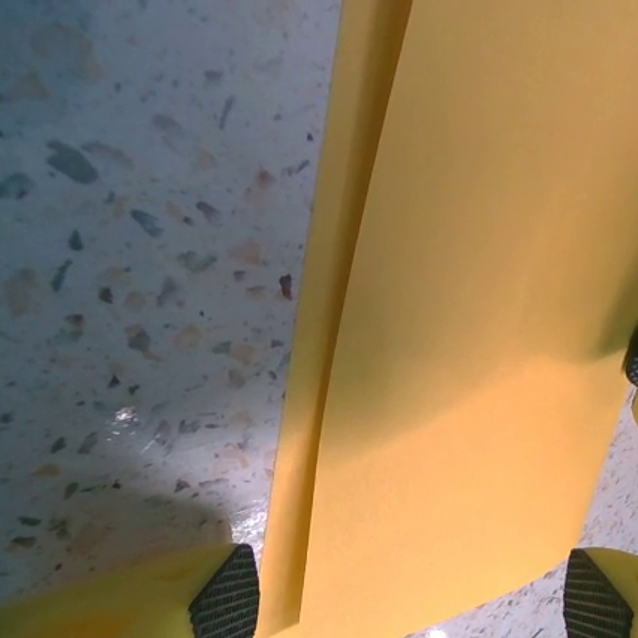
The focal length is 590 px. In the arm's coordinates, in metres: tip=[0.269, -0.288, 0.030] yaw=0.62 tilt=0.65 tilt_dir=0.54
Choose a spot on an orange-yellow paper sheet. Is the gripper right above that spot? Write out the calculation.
Orange-yellow paper sheet: at (550, 143)
Where the gripper would land: (347, 504)
Offset right in the picture ≈ 0.042 m
Offset up in the picture ≈ 0.059 m
Picture right, in the arm's axes = (cos(yaw), sin(yaw)) = (cos(0.62), sin(0.62)) = (0.814, 0.581)
Picture up, in the arm's axes = (-sin(yaw), cos(yaw)) = (-0.581, 0.814)
Move = offset right * picture right + offset up * picture up = 0.042 * (0.814, 0.581) + 0.059 * (-0.581, 0.814) = (0.000, 0.072) m
New position = tip + move = (0.269, -0.288) + (0.000, 0.072) = (0.269, -0.216) m
Length of the move = sqrt(0.000^2 + 0.072^2) = 0.072 m
Lined up (within 0.02 m)? 0.072 >= 0.02, so no
